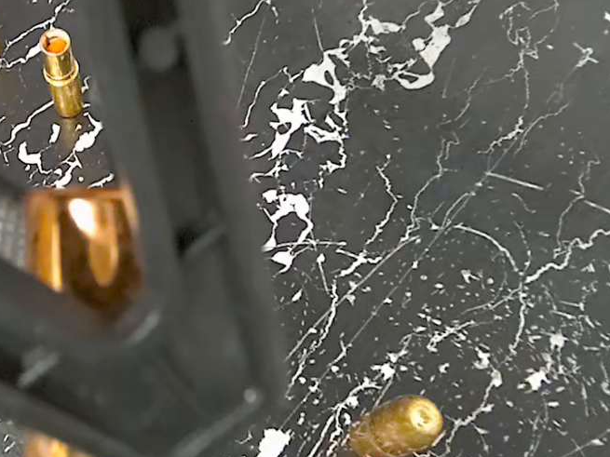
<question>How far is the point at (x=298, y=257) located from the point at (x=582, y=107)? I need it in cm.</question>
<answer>~18.4 centimeters</answer>
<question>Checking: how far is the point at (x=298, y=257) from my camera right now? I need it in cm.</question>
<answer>~34.8 centimeters</answer>
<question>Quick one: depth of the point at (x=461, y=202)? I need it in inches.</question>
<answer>~14.8 inches</answer>
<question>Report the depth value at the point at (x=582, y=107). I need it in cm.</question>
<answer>~41.2 centimeters</answer>
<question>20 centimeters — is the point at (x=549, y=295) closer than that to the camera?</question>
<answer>no</answer>
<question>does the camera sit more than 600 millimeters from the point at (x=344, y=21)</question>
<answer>no</answer>
